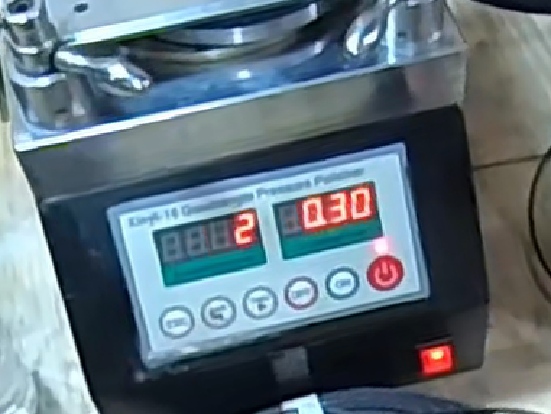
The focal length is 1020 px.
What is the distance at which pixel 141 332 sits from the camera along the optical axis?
0.532 meters

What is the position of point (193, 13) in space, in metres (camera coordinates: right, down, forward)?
(-0.039, -0.091, 0.471)

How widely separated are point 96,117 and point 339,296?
6.19 inches

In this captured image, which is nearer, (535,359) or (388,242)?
(388,242)

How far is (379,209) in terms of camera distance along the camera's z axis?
0.528 meters

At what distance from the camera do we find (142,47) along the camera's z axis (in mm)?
495

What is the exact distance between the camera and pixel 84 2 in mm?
469

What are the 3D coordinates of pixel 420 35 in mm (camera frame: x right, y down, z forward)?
(69, -82, 481)

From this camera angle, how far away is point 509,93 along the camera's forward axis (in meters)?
0.754

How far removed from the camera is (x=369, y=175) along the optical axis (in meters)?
0.520

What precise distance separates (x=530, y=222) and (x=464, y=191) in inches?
6.91

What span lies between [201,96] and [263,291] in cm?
11.4

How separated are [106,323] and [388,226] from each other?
154 millimetres

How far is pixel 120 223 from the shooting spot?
0.511m

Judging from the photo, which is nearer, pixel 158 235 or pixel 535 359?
pixel 158 235

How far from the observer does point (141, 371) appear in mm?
543

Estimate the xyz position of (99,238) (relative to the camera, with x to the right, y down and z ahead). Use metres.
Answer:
(-0.089, 0.015, 0.516)

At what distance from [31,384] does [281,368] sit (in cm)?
17.2

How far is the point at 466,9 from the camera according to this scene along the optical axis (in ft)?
2.679

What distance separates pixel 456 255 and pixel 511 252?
0.149 m
